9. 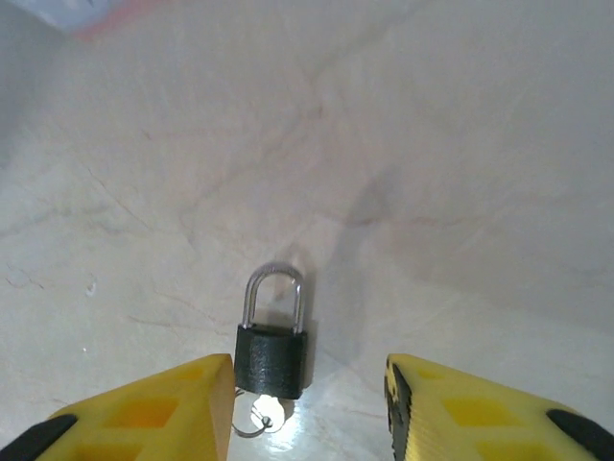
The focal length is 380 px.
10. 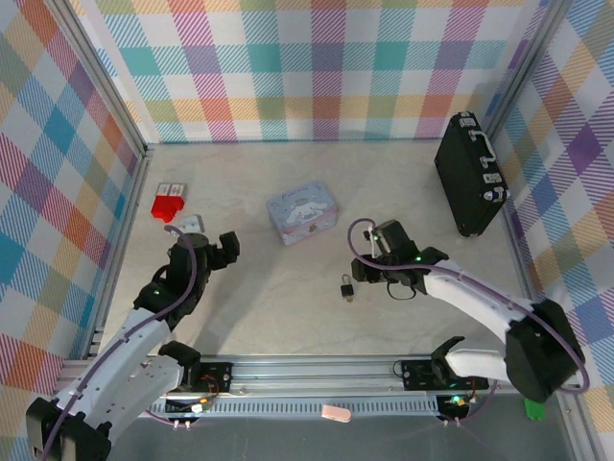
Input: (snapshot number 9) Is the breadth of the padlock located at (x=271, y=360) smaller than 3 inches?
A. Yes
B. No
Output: A.
